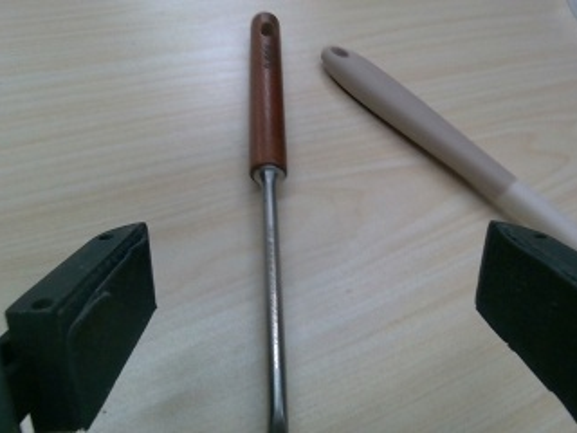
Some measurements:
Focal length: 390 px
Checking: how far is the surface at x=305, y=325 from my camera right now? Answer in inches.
Looks like 6.1 in.

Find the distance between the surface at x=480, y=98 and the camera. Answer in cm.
24.8 cm, roughly.

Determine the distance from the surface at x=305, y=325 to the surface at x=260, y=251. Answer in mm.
About 37 mm, straight-line.

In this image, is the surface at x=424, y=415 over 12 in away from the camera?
nope

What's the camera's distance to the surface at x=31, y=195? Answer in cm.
It's roughly 16.8 cm from the lens.

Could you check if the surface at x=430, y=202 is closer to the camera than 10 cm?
nope

